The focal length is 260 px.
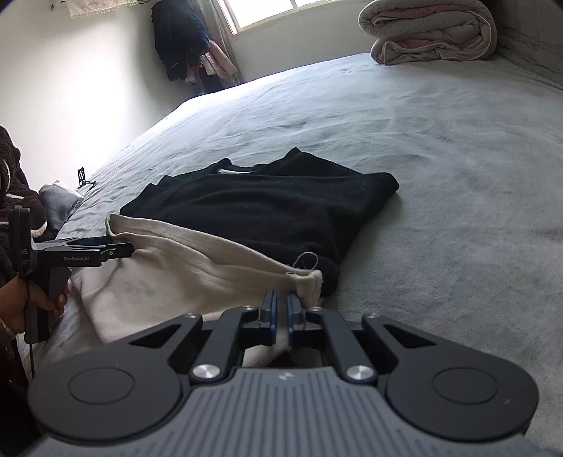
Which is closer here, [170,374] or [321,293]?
[170,374]

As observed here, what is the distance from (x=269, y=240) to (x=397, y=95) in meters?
0.415

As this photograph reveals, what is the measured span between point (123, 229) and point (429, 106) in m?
0.512

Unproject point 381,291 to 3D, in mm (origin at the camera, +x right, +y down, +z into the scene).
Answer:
(62, 37, 155)

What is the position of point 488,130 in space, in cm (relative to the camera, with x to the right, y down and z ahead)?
(26.6, -13.3, 24.1)

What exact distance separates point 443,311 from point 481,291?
0.100ft

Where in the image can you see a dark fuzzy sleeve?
(11, 196)

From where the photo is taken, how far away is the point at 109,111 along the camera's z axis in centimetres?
169.4

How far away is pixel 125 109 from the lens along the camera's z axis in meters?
1.833

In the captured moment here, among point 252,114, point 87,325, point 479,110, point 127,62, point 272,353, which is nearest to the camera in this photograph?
point 272,353

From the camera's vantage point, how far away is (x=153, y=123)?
2.138m

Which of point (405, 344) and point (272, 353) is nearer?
point (405, 344)

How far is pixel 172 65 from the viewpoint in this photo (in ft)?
6.665

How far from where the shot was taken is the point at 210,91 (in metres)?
2.441

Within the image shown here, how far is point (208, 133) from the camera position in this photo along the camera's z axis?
65.6cm

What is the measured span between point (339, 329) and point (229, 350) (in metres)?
0.036

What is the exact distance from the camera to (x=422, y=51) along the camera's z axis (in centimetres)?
63.0

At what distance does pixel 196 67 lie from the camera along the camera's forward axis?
2129 millimetres
